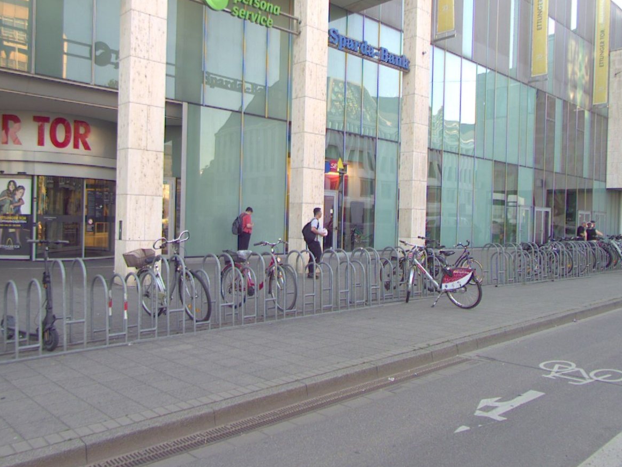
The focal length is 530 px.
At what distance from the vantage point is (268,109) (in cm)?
1747

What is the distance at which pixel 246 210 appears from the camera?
1627 centimetres

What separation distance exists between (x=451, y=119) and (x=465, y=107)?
1.29 m

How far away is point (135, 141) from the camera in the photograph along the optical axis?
10.5 meters

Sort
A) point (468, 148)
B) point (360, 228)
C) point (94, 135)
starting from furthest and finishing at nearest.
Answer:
point (360, 228), point (468, 148), point (94, 135)

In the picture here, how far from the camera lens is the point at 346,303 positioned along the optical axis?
940cm

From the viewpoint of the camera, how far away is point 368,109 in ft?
69.8

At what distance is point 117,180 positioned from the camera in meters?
10.7

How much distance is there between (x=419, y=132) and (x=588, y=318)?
32.1ft

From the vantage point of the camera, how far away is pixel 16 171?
14.2 meters

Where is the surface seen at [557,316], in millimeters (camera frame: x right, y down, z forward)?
(3707, 1206, 8629)

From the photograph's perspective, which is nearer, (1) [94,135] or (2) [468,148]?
(1) [94,135]

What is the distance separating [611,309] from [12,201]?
14635 mm

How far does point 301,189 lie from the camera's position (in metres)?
14.2

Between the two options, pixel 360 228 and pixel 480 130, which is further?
pixel 360 228

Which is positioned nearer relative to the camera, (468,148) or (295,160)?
(295,160)

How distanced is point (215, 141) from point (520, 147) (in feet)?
68.8

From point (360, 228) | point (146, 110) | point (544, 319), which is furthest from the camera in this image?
point (360, 228)

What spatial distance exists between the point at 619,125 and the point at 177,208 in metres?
36.9

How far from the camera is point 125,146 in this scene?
10519mm

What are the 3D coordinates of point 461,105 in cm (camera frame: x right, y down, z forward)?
(707, -589, 2626)

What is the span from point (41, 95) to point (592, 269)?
1702cm

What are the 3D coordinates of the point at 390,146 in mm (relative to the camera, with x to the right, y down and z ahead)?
(3199, -3452, 22351)
